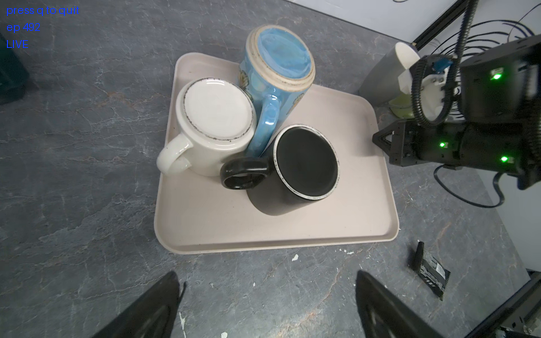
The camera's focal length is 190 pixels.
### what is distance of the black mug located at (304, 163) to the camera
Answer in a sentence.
It's about 196 millimeters away.

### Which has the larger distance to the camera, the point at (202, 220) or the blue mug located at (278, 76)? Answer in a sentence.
I think the point at (202, 220).

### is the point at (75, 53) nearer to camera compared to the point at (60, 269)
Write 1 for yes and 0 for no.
0

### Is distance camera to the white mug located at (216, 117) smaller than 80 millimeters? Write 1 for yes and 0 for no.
0

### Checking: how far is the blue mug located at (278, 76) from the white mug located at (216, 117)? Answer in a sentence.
My estimate is 75 millimeters.

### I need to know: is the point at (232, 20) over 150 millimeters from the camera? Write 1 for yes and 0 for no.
1

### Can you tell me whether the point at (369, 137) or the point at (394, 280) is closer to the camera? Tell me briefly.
Should be the point at (394, 280).

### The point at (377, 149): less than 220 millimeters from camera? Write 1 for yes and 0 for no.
0

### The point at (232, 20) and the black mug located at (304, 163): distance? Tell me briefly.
~331 millimeters

